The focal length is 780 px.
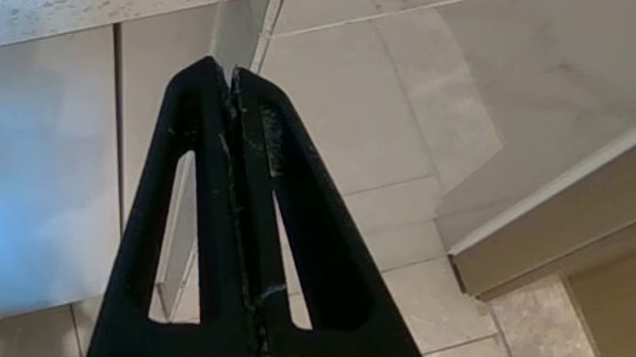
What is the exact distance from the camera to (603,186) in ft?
2.797

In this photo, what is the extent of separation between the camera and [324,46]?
369 mm

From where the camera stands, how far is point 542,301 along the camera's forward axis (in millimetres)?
1135

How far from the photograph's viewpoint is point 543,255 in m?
0.958

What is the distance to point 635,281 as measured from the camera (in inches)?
40.67

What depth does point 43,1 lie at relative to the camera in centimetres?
27.8
